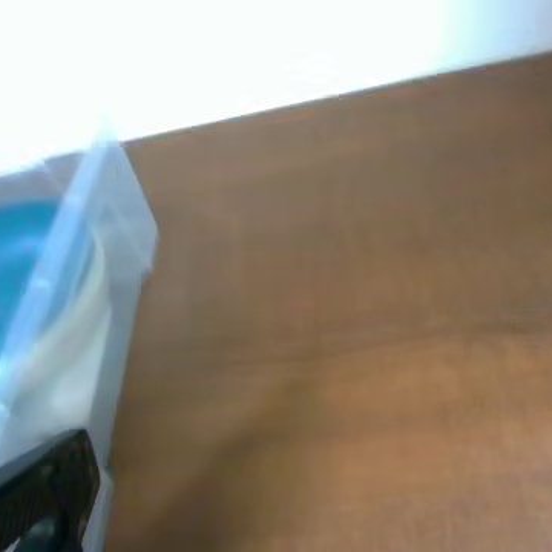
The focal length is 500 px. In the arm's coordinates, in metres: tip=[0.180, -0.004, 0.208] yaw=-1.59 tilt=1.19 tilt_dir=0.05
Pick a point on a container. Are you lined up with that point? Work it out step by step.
Container: pixel (54, 376)
Where the gripper would land if lowered straight down: below the image
Offset right in the image ≈ -0.251 m
Offset up in the image ≈ 0.161 m
Image right, in the arm's axes = (cos(yaw), sin(yaw)) = (cos(-1.59), sin(-1.59)) = (-0.019, -1.000)
Image up, in the arm's axes = (-sin(yaw), cos(yaw)) = (1.000, -0.019)
Move = offset right × image right + offset up × image up = -0.251 × (-0.019, -1.000) + 0.161 × (1.000, -0.019) = (0.166, 0.248) m
Target = tip + move = (0.180, -0.004) + (0.166, 0.248) = (0.346, 0.244) m
Distance to move = √(0.166² + 0.248²) = 0.298 m
Lined up (within 0.02 m)? 0.298 ≥ 0.02, so no
